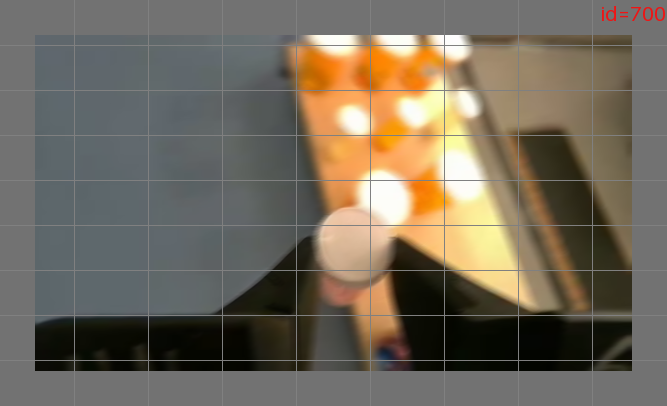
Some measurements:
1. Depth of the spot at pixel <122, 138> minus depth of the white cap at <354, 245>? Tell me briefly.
Around 0.202 meters deeper.
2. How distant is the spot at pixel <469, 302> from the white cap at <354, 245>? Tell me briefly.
Just about 0.042 meters.
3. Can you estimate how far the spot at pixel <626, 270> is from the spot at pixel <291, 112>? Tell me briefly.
Close to 2.091 meters.
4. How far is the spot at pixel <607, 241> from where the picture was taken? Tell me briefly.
1.633 meters or so.
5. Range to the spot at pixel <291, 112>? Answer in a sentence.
I'd estimate 0.363 meters.
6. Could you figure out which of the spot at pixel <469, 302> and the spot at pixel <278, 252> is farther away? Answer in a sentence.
It's the spot at pixel <278, 252>.
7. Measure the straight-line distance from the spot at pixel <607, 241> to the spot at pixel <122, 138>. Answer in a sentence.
They're about 2.182 meters apart.
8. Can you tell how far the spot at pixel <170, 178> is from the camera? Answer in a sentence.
Its depth is about 0.301 meters.
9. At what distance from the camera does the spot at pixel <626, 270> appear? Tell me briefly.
Looks like 1.601 meters.
